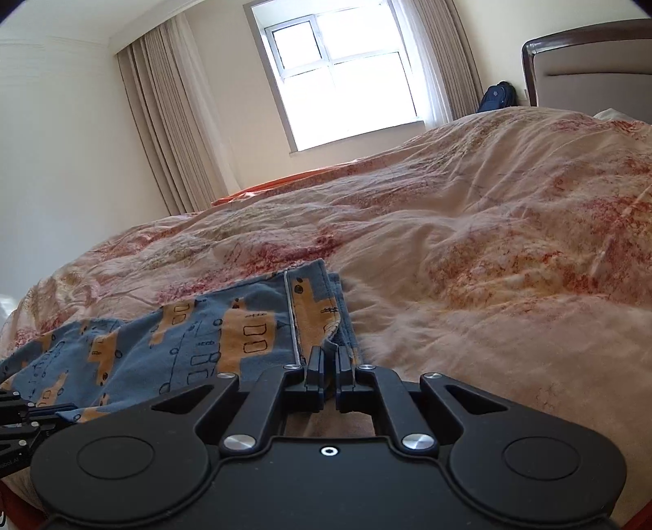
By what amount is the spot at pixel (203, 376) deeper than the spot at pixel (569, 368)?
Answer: 8.1 centimetres
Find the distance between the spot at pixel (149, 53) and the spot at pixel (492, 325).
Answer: 333.6 centimetres
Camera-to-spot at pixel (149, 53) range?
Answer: 190.3 centimetres
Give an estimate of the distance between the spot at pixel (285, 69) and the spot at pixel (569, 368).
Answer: 360.3 centimetres
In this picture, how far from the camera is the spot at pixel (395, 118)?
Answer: 302.0 centimetres
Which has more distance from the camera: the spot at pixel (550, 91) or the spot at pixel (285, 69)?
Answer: The spot at pixel (285, 69)
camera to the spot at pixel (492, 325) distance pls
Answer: 14.2 centimetres
